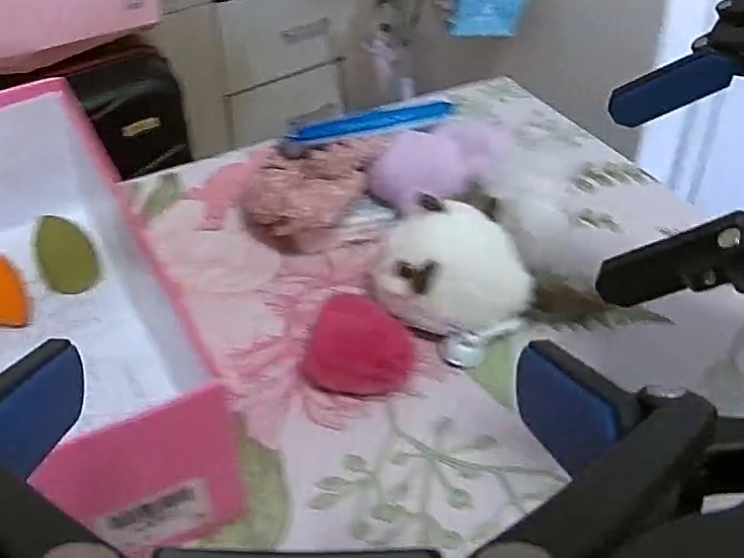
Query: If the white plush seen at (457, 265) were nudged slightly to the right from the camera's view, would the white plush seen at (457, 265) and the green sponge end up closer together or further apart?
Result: further apart
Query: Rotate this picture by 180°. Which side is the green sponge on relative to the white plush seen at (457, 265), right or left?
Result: right
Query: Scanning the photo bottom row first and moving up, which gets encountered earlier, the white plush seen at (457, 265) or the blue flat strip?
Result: the white plush
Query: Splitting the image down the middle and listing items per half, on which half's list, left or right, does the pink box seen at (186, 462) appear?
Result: left
